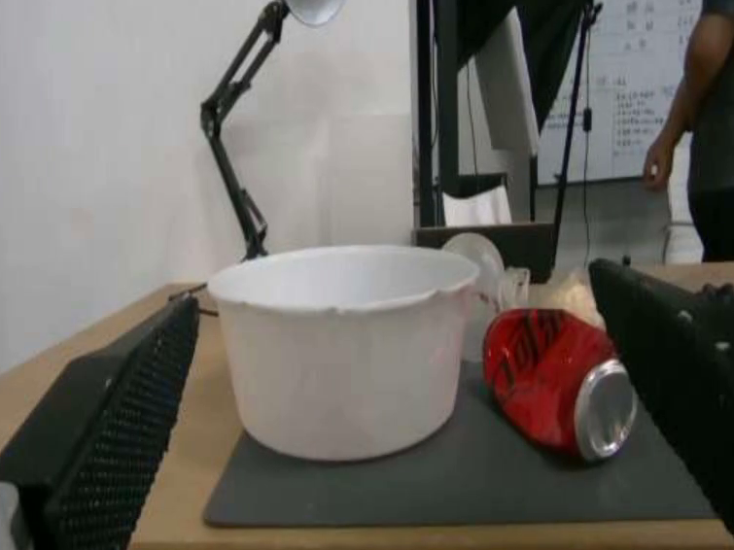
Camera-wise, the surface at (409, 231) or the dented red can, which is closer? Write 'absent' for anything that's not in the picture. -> The dented red can, by the look of it.
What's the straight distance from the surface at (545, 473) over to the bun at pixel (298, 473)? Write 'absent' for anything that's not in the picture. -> absent
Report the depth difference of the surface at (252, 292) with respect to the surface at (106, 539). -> It's 37.0 cm farther away.
